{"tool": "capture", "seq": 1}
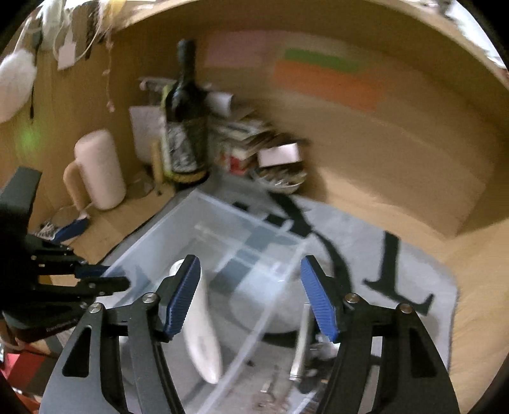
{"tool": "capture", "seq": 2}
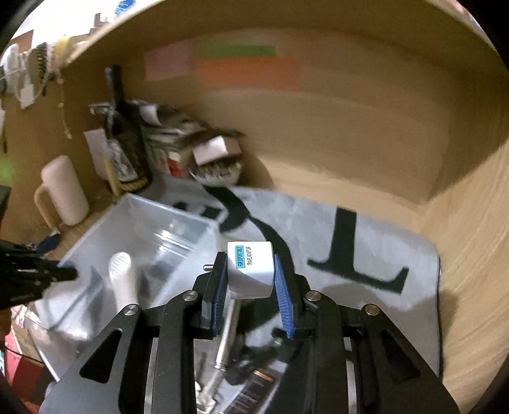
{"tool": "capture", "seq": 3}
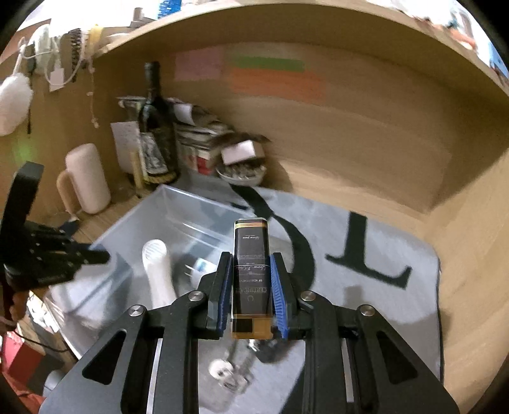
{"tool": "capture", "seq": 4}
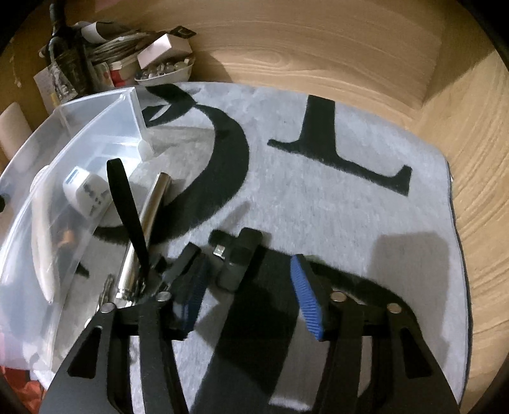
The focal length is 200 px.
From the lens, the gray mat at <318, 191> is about 16 centimeters away.
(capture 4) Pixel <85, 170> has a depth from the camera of 11 centimeters.
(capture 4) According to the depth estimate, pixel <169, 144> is 19 centimeters from the camera.
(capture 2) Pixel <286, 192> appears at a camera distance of 44 centimeters.
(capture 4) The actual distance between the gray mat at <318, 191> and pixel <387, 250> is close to 8 centimeters.
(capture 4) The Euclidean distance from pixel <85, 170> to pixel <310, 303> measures 17 centimeters.
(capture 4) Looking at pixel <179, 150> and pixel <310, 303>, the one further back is pixel <179, 150>.
